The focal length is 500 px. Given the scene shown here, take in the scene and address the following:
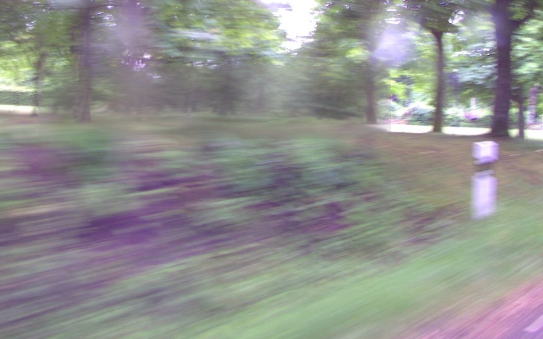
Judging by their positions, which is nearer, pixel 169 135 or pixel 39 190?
pixel 39 190

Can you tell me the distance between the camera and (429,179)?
8846 mm

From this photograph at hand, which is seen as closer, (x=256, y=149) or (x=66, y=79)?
(x=66, y=79)

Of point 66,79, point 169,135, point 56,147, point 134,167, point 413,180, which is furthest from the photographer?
point 413,180

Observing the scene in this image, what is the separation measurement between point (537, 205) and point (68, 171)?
7.03 metres

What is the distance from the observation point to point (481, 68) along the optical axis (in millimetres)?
30891

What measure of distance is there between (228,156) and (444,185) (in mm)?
3861

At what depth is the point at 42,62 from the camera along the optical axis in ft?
96.9

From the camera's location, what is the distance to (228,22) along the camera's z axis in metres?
21.6

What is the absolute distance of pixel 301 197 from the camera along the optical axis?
23.2 feet

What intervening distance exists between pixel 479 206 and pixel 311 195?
319cm

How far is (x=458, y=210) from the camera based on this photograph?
7889mm

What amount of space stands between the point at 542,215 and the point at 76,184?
626 centimetres

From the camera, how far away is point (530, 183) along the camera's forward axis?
9.80 metres

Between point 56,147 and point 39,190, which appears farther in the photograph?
point 56,147

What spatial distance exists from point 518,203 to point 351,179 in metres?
2.61

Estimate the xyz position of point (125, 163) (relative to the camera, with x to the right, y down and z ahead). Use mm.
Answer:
(-1722, -53, 5808)

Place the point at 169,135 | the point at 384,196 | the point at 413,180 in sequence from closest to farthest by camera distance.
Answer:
the point at 169,135
the point at 384,196
the point at 413,180

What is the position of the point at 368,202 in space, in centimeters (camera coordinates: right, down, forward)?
(135, 43, 758)

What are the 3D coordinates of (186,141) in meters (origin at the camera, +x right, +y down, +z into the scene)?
(-1.04, -0.32, 6.08)

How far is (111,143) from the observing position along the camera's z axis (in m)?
5.58

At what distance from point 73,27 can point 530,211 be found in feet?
21.4

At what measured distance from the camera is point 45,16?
21.0 metres
